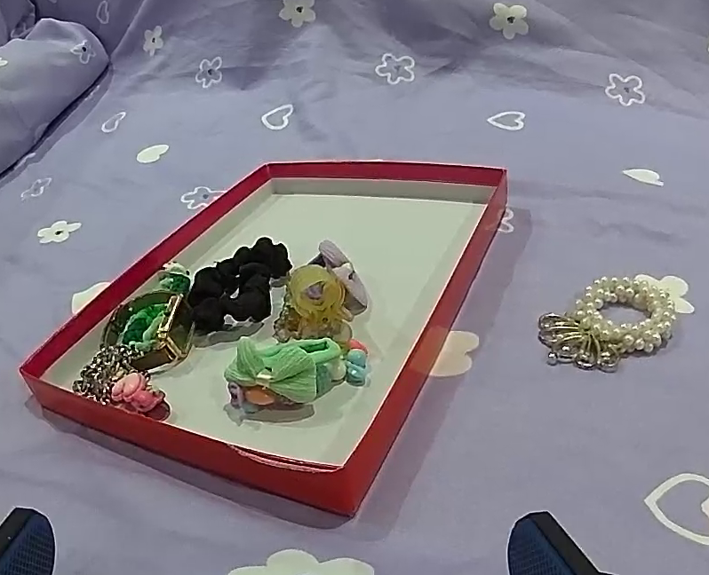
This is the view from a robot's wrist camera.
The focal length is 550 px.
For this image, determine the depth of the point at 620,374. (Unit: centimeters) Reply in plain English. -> The estimated depth of the point at 620,374 from the camera is 24.5 centimeters.
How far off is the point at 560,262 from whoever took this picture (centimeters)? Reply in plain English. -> From the lens, the point at 560,262 is about 33.1 centimeters away.
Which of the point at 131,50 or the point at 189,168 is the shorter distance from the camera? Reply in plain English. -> Weighing the point at 131,50 against the point at 189,168 for camera distance, the nearer is the point at 189,168.
